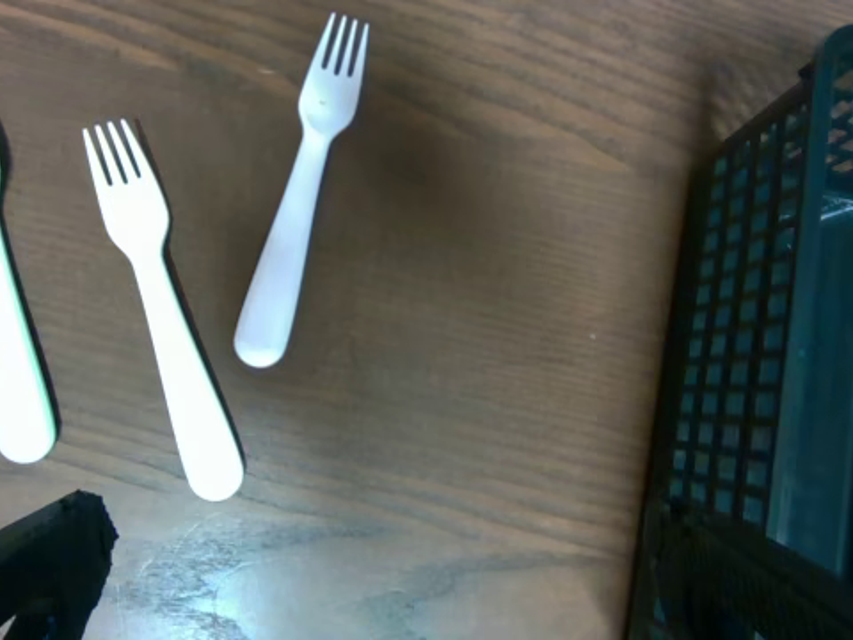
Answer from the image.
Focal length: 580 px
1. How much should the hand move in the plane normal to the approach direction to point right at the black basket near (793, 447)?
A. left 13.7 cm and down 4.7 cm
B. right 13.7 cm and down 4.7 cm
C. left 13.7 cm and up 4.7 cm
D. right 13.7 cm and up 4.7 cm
B
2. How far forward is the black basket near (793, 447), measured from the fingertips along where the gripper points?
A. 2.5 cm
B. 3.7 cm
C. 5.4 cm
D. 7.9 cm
D
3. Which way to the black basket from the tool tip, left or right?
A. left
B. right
B
